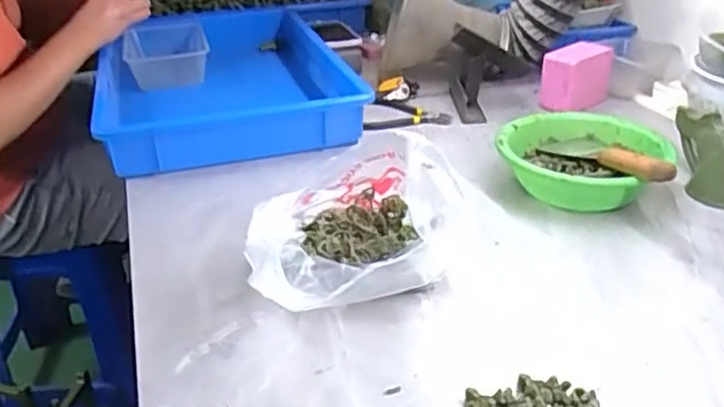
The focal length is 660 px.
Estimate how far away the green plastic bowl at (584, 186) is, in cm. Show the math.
Edge pixels: (495, 147), (677, 159)
Physical span ~ 22.4 cm
Span in pixels = sqrt((677 - 495)**2 + (159 - 147)**2) = 182 px
Distance from the camera = focal length * physical span / span in pixels = 660 * 22.4 / 182 = 81.2 cm
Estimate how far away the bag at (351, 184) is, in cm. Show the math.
Edge pixels: (252, 214), (454, 214)
Physical span ~ 20.1 cm
Span in pixels = 454 - 252 = 202 px
Distance from the camera = focal length * physical span / span in pixels = 660 * 20.1 / 202 = 65.7 cm
